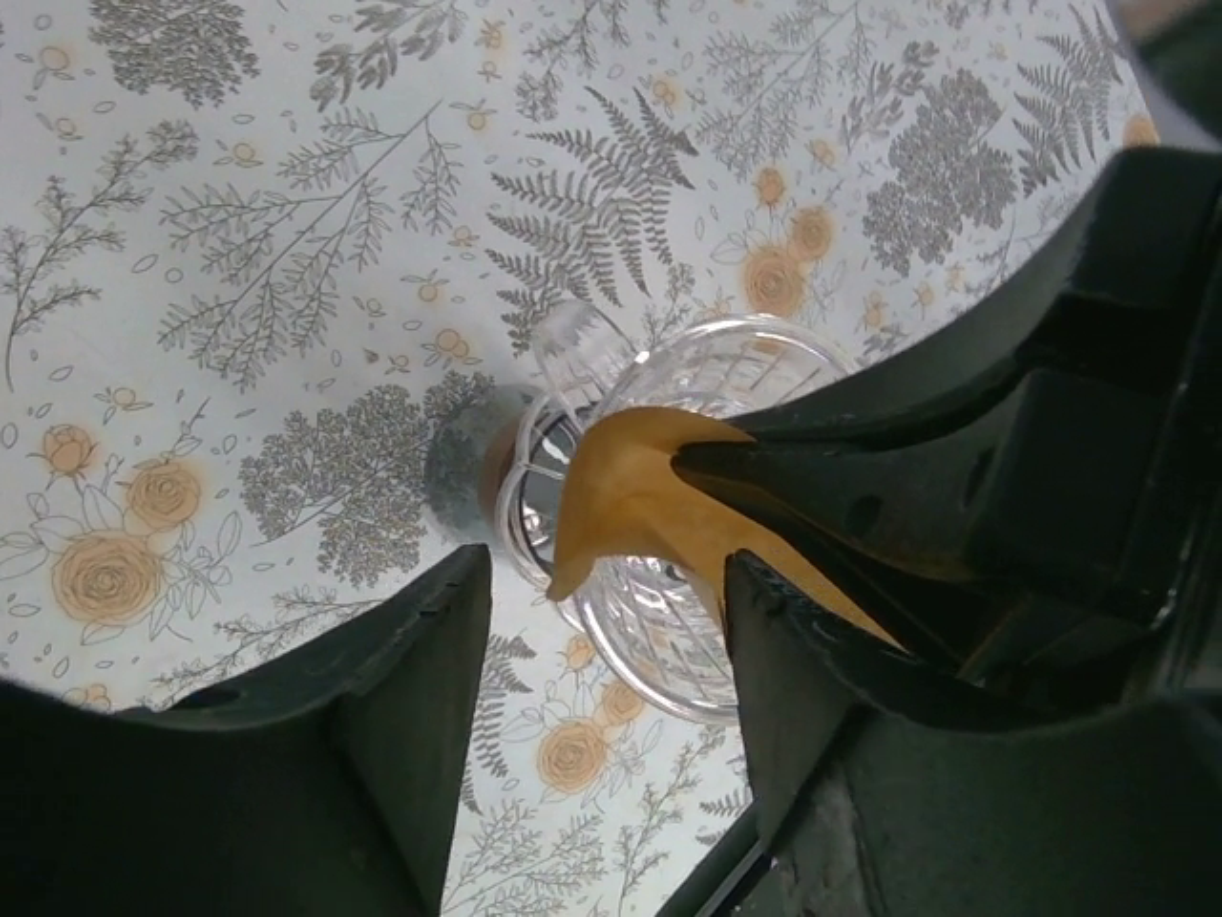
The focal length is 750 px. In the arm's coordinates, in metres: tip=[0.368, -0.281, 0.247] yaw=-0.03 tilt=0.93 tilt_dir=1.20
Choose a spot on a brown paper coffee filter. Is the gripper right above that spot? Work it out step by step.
Brown paper coffee filter: pixel (625, 505)
Where the gripper would land: (551, 544)
Gap right in the image: about 0.018 m
Gap up in the image: about 0.010 m
Image right, in the arm's axes = (cos(yaw), sin(yaw)) = (cos(-0.03), sin(-0.03)) = (1.000, -0.030)
Image up, in the arm's axes = (-sin(yaw), cos(yaw)) = (0.030, 1.000)
Move = gap right * image right + gap up * image up = 0.018 * (1.000, -0.030) + 0.010 * (0.030, 1.000) = (0.018, 0.009) m
Goal = tip + move = (0.368, -0.281) + (0.018, 0.009) = (0.386, -0.272) m
Distance to move = sqrt(0.018^2 + 0.009^2) = 0.02012 m
Lined up (within 0.02 m)? 0.02012 >= 0.02, so no
